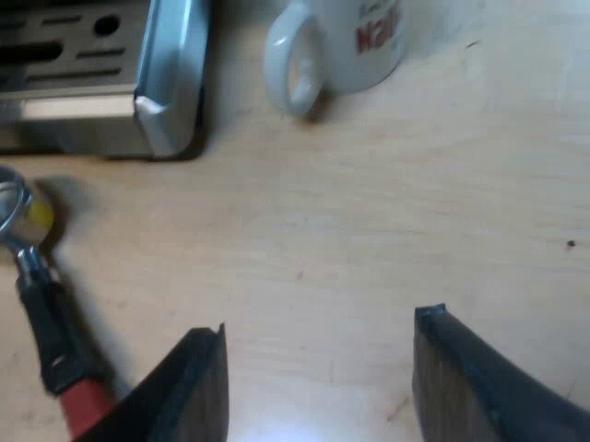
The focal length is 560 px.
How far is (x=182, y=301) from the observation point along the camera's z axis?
345mm

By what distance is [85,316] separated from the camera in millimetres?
351

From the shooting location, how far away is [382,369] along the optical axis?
31.0 centimetres

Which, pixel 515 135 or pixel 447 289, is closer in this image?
pixel 447 289

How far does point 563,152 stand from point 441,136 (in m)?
0.073

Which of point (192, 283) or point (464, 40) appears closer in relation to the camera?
point (192, 283)

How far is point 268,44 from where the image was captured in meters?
0.314

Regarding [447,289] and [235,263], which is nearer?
[447,289]

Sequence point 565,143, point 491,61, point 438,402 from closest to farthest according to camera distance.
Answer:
1. point 438,402
2. point 565,143
3. point 491,61

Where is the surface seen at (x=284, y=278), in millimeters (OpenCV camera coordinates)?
(-11, 29, 340)

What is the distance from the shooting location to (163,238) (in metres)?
0.364

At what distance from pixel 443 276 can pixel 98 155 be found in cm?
24.1

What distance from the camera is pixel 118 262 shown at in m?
0.362

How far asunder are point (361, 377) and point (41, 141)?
26.1cm

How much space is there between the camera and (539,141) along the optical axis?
34.9 centimetres

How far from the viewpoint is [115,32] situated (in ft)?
1.191

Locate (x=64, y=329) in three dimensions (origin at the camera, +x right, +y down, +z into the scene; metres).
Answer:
(-0.138, 0.057, 0.328)

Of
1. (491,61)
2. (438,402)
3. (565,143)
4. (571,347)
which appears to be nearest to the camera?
(438,402)

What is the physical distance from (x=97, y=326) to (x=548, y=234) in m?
0.274

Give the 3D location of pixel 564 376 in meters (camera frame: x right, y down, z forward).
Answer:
(0.135, 0.075, 0.294)

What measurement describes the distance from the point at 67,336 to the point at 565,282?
28.1 centimetres

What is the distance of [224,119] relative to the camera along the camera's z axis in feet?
1.293

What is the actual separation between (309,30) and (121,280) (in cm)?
19.1
